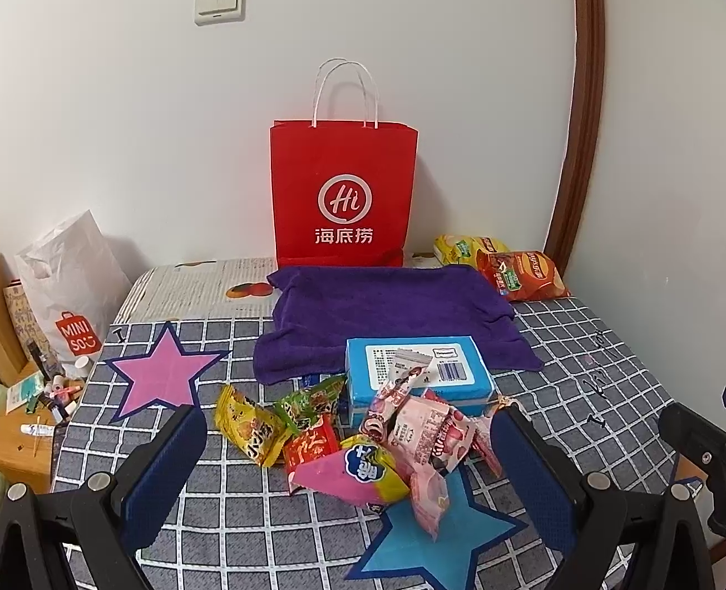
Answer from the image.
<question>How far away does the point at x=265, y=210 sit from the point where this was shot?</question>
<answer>24.7 in</answer>
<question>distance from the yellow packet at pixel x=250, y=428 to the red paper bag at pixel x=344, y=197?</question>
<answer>14.5 in</answer>
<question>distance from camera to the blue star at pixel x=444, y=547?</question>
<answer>9.4 in</answer>
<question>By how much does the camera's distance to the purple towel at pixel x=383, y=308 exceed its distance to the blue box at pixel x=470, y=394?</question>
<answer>7.9 in</answer>
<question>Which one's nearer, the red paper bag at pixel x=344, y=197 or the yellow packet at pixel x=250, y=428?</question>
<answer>the yellow packet</answer>
